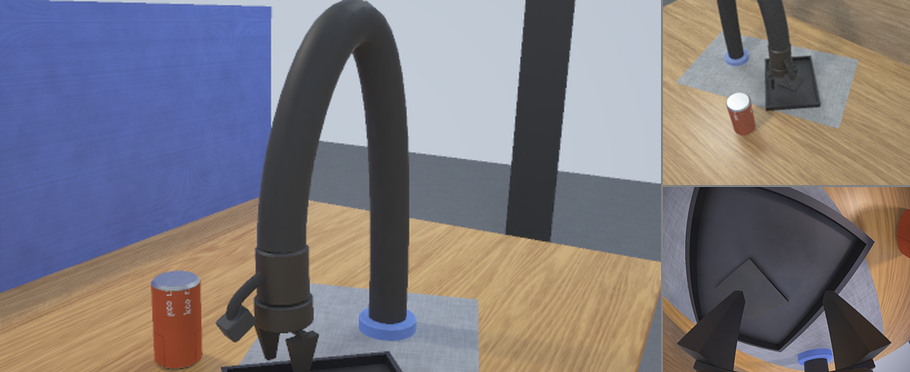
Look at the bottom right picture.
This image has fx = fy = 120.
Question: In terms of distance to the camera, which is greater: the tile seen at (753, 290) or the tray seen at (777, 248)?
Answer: The tile

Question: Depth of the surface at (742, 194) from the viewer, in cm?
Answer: About 7.7 cm

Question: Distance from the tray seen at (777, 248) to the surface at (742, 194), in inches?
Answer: About 2.4 in

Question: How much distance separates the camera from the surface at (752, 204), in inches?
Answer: About 3.2 in

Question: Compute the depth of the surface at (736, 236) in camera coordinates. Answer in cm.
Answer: About 9.8 cm

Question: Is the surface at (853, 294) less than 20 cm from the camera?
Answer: Yep

